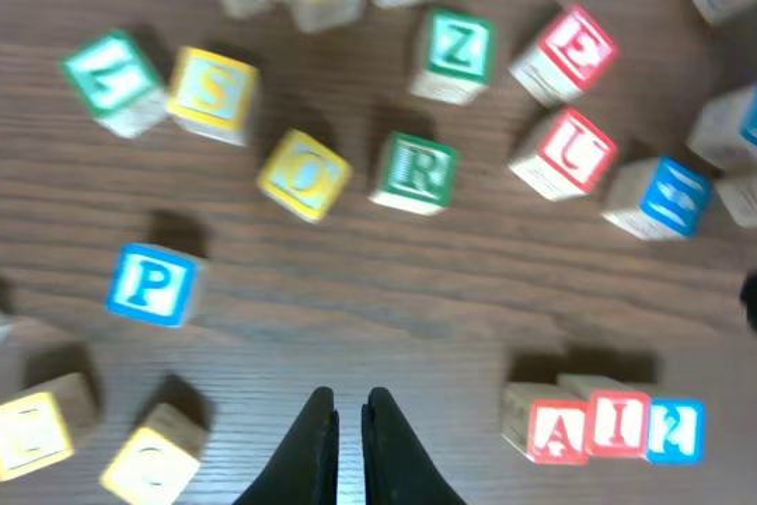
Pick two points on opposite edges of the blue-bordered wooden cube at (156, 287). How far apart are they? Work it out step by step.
Physical span ≈ 3.2 cm
Edge pixels: (147, 321), (167, 248)
Span in pixels = √((167 − 147)² + (321 − 248)²) = 76 px
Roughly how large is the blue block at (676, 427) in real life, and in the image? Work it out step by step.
Physical span ≈ 3.2 cm
Edge pixels: (674, 464), (678, 399)
Span in pixels = √((678 − 674)² + (464 − 399)²) = 65 px
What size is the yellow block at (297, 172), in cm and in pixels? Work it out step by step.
Physical span ≈ 3.3 cm
Edge pixels: (272, 155), (336, 197)
Span in pixels = √((336 − 272)² + (197 − 155)²) = 77 px
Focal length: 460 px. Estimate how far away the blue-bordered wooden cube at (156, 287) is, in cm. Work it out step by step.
Distance from the camera = focal length × physical span / span in pixels = 460 × 3.2 / 76 = 19.4 cm
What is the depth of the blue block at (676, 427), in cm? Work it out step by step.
Distance from the camera = focal length × physical span / span in pixels = 460 × 3.2 / 65 = 22.6 cm
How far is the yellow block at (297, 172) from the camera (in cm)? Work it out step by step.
Distance from the camera = focal length × physical span / span in pixels = 460 × 3.3 / 77 = 19.7 cm
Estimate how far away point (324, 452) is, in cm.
7.0
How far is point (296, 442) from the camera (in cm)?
6.9
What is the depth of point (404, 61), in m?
0.24
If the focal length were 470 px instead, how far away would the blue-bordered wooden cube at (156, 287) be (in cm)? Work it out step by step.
Distance from the camera = focal length × physical span / span in pixels = 470 × 3.2 / 76 = 19.8 cm
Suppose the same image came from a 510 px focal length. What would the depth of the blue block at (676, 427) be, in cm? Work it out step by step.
Distance from the camera = focal length × physical span / span in pixels = 510 × 3.2 / 65 = 25.1 cm
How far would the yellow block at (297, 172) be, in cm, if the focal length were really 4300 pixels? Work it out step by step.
Distance from the camera = focal length × physical span / span in pixels = 4300 × 3.3 / 77 = 184.3 cm
